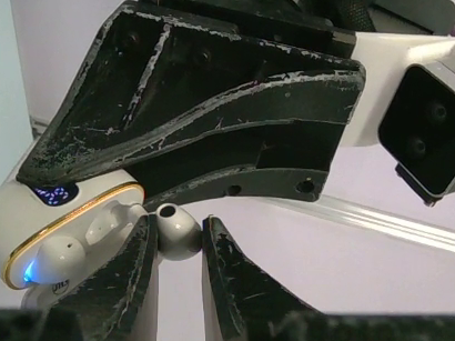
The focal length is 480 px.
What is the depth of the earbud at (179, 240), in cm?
14.5
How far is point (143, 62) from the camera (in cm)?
18.7
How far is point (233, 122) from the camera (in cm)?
17.4
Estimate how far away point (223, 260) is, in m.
0.104
